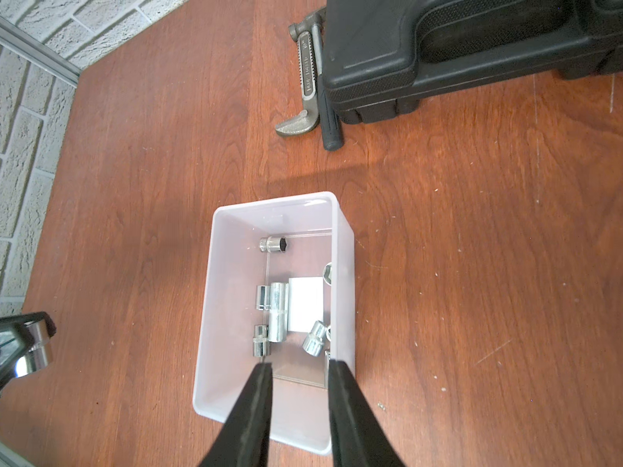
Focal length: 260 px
In the gripper's frame, the black handled tool case at pixel 406,51 sits relative to its pointing line, up or down, at 11.0 centimetres up.
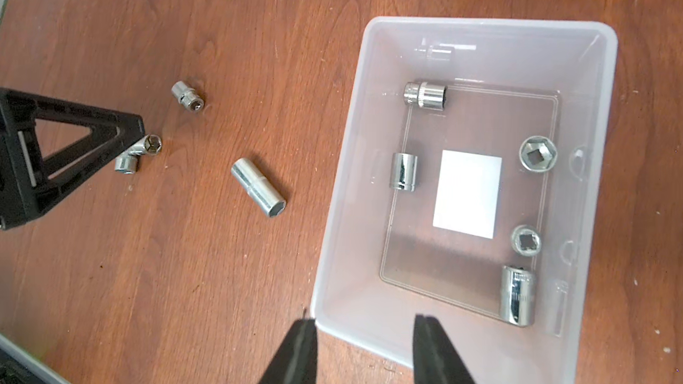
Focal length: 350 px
In the gripper's frame, the storage box at pixel 526,73 sits relative to its pointing line, up or down, at 3.2 centimetres up.
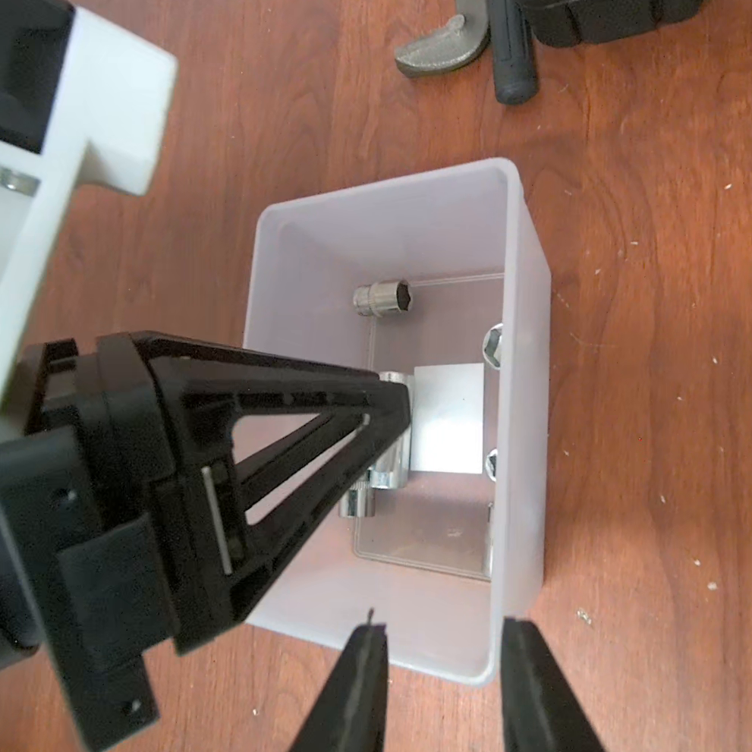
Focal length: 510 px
In the gripper's frame, the storage box at pixel 438,228 sits relative to its pointing line, up or down, at 4.3 centimetres up.
